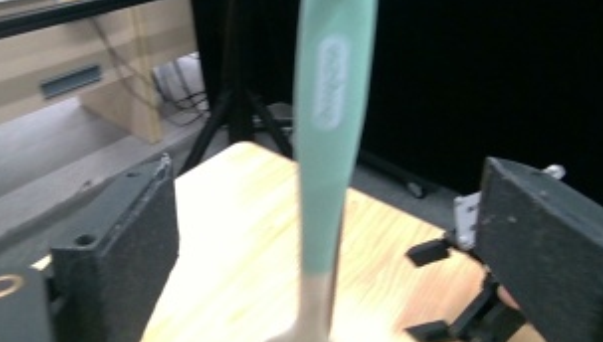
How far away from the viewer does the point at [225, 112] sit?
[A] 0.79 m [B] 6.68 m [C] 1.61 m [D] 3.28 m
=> C
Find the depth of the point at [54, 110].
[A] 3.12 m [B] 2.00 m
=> B
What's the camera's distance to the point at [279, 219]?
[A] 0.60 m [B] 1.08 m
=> A
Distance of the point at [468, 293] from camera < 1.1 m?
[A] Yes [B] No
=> A
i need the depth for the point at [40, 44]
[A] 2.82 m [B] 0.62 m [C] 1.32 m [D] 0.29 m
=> C
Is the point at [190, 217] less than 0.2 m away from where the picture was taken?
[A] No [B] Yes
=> A
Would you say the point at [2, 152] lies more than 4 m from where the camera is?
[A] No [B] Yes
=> A
